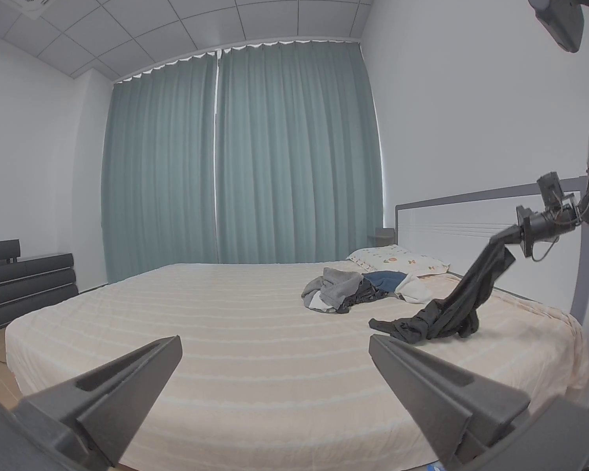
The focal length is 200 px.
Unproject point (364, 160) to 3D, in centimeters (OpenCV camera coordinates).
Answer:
(71.8, -75.6, 196.8)

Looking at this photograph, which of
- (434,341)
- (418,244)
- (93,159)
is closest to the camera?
(434,341)

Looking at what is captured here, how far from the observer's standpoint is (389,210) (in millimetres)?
1855

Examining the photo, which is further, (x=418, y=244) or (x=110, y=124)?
(x=110, y=124)

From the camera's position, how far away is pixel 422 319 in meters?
0.46

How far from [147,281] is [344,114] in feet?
7.46

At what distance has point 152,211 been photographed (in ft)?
6.32

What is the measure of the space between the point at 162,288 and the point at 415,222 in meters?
1.69

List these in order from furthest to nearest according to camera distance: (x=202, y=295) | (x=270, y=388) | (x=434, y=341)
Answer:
(x=202, y=295) → (x=434, y=341) → (x=270, y=388)

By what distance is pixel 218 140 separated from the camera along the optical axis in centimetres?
190.3

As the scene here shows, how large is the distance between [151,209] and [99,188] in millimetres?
895

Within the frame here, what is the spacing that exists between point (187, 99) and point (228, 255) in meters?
1.84

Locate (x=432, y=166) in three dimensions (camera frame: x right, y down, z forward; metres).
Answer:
(0.900, -0.442, 1.161)

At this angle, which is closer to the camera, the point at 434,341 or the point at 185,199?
the point at 434,341

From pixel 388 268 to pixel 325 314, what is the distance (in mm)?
572

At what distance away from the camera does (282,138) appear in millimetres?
1924

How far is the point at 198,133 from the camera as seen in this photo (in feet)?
6.21

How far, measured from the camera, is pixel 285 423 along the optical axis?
0.868 feet

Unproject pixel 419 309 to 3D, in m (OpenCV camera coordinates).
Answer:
(0.467, 0.268, 0.672)

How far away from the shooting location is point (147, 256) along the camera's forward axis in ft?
6.39

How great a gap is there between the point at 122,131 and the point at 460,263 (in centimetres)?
347.8

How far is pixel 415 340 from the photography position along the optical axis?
0.45m
